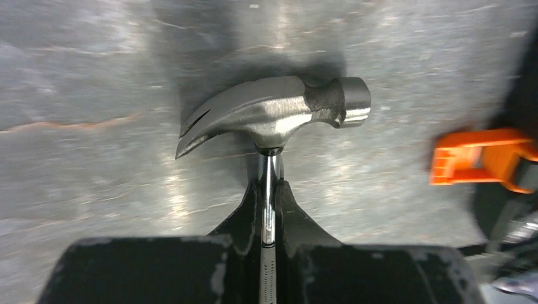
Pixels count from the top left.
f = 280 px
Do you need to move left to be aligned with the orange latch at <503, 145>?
Nope
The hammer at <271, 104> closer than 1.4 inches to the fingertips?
Nope
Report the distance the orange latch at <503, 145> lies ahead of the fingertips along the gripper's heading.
Approx. 16 millimeters
